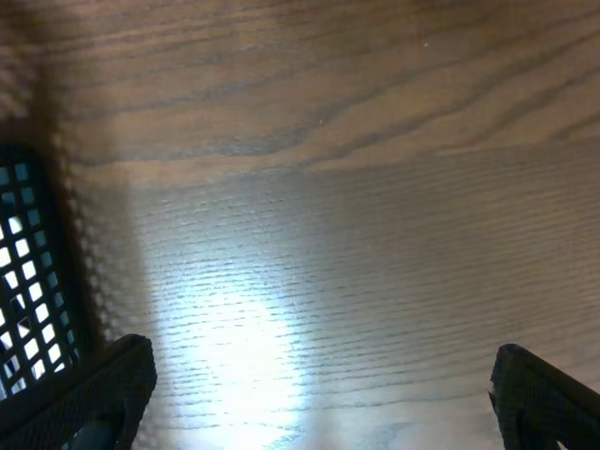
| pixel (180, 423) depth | 28.4 cm |
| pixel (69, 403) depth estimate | 6.8 cm |
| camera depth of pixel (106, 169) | 24.1 cm |
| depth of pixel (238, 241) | 24.9 cm |
